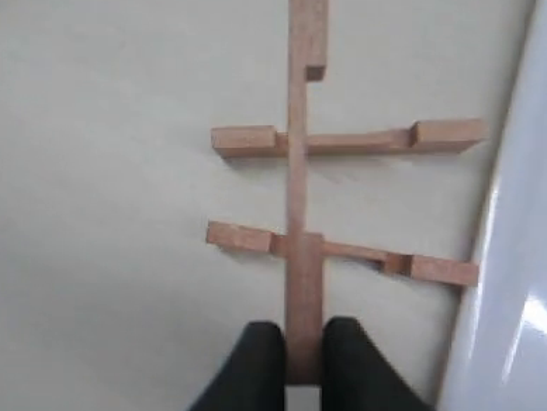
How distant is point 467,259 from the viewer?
0.695ft

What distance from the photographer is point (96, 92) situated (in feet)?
0.725

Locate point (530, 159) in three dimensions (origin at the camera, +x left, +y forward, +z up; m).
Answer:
(-0.078, 0.210, 0.014)

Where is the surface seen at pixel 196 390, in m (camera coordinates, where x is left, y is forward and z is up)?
(0.024, 0.211, -0.056)

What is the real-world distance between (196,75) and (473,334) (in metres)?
0.116

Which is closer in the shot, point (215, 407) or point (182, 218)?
point (215, 407)

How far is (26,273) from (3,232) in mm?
15

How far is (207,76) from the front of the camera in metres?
0.220

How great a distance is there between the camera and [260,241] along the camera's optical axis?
19.4 centimetres

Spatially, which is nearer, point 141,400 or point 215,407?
point 215,407

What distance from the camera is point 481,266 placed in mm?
206

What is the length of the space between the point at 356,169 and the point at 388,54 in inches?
1.50

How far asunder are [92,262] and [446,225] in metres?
0.110

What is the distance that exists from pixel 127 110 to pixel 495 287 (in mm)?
126

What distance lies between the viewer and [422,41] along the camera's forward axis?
21.9 cm

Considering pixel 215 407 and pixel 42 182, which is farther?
pixel 42 182

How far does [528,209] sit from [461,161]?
0.024 metres

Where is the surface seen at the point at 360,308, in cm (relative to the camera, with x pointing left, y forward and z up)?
(-2.7, 21.2, -3.2)

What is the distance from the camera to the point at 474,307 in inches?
8.07

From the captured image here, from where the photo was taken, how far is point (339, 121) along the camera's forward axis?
0.218m

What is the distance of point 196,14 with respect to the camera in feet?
0.729
